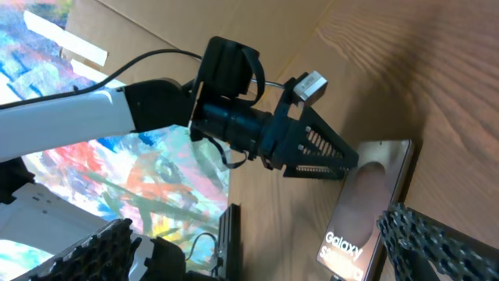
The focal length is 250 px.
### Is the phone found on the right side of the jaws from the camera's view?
yes

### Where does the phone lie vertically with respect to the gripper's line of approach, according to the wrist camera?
14.6 cm down

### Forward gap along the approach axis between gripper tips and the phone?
11.8 cm

